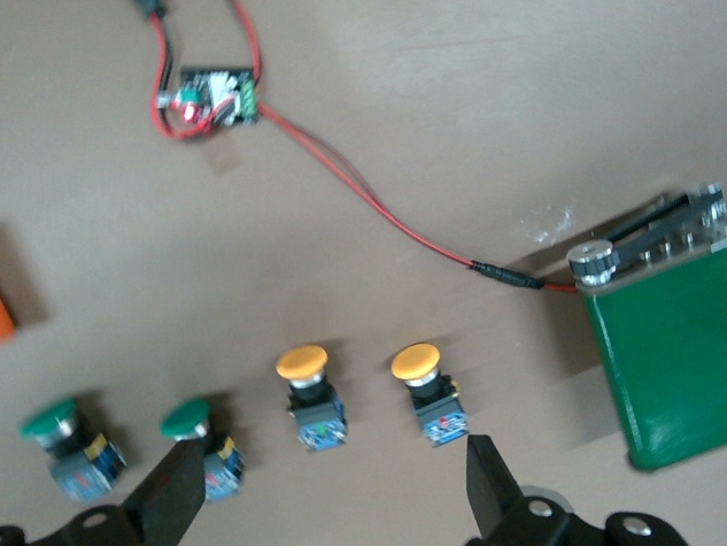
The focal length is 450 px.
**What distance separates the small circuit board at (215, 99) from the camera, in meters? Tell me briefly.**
The estimated depth of the small circuit board at (215, 99) from the camera is 0.296 meters.

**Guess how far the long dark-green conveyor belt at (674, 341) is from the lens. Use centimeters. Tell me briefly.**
The long dark-green conveyor belt at (674, 341) appears at a camera distance of 29.3 centimeters.

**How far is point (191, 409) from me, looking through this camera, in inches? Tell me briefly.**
From the viewpoint of this photo, point (191, 409) is 13.7 inches away.

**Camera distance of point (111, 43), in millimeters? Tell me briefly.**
The distance from the camera to point (111, 43) is 292 millimeters.

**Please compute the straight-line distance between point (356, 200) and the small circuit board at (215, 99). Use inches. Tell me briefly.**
The estimated distance from the small circuit board at (215, 99) to point (356, 200) is 4.6 inches.

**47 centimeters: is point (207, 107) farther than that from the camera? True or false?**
False

